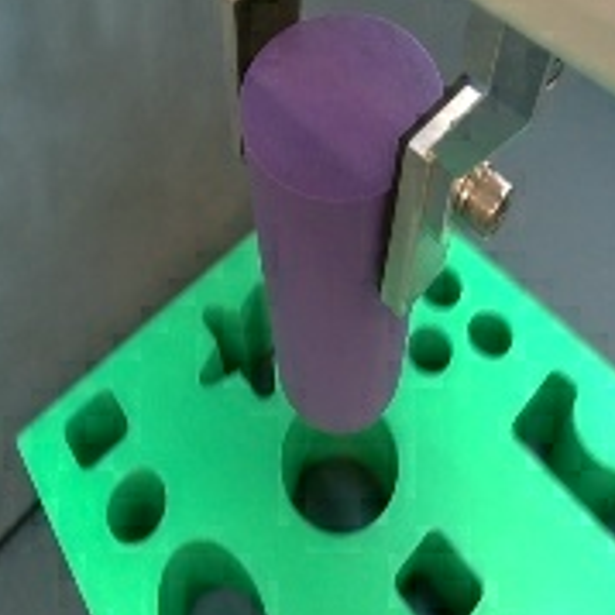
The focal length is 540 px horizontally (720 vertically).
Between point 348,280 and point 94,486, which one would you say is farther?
point 94,486

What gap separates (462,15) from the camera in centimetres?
47.9

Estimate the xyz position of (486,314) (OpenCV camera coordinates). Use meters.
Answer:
(0.091, 0.003, 0.275)

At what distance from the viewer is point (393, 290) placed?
12.8cm

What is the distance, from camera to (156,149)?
0.313m

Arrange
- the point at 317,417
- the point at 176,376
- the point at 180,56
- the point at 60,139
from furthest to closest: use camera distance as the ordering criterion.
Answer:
the point at 180,56
the point at 60,139
the point at 176,376
the point at 317,417

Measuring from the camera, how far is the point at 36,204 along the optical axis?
0.920 feet

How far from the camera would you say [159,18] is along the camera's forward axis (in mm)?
313

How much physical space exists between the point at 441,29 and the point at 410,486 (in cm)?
34.0

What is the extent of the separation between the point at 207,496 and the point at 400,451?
8.6 centimetres

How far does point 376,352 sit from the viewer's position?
156 millimetres

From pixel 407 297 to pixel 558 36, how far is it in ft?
0.218

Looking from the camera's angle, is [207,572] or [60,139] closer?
[207,572]

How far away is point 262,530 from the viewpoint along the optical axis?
0.225m

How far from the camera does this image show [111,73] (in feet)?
0.983

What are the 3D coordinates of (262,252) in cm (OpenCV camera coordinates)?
(-1.2, -1.1, 14.3)

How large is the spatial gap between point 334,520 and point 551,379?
11.7 cm

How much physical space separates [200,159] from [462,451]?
19.7cm

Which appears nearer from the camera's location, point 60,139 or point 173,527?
point 173,527

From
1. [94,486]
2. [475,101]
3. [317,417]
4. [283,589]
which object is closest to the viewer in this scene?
[475,101]

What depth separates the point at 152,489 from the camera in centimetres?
24.7

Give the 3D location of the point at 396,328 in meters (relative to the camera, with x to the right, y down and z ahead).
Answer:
(0.026, 0.004, 0.155)

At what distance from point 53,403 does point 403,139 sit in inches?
9.61
